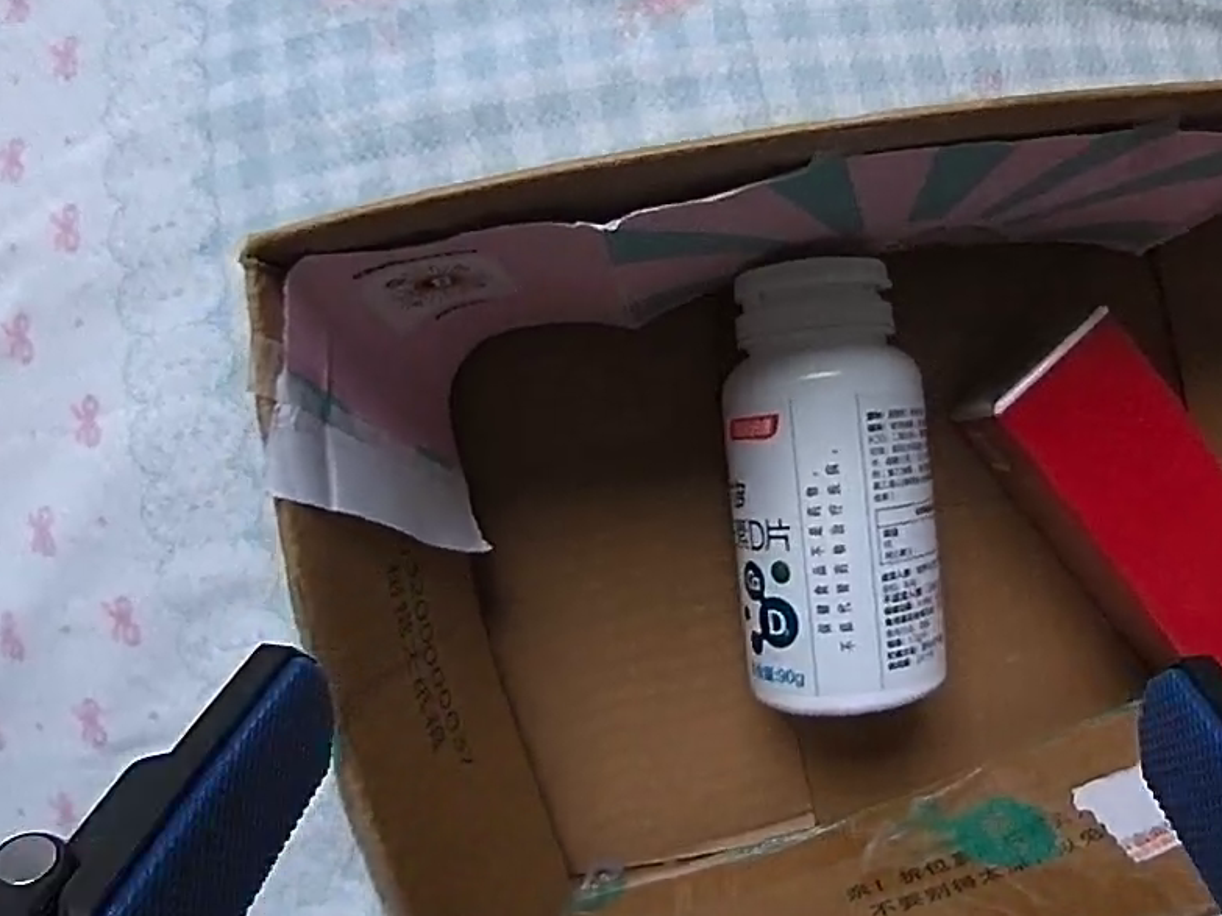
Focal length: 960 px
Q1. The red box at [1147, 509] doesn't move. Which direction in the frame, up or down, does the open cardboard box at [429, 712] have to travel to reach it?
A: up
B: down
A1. A

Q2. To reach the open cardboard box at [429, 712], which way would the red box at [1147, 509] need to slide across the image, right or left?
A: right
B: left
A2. B

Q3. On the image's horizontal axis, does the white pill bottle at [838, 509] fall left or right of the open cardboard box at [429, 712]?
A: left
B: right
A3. B

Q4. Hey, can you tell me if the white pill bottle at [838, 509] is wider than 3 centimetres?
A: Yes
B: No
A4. A

